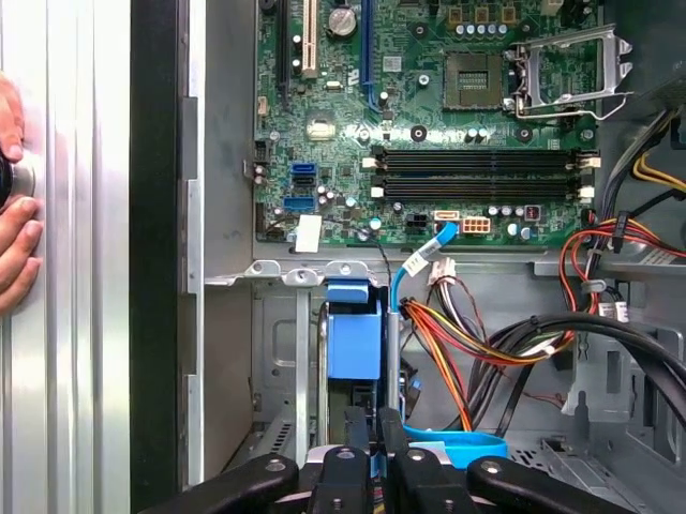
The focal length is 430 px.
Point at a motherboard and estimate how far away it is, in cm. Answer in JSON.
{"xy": [411, 117], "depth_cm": 30.5}
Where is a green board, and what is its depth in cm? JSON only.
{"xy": [405, 54], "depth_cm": 30.4}
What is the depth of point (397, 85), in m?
0.30
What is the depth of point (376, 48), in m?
0.31
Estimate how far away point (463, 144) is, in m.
0.30
